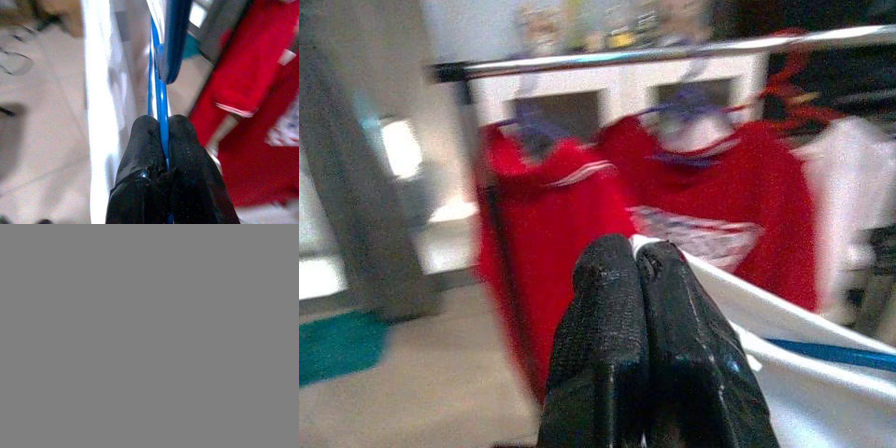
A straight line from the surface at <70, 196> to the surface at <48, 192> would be 9 centimeters long.
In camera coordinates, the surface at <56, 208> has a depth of 74 centimeters.
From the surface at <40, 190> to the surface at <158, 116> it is 88 centimeters.
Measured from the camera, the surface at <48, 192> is 77 centimeters away.
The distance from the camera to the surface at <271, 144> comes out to 49 centimeters.
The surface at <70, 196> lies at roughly 77 centimeters from the camera.
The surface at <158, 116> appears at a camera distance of 9 centimeters.
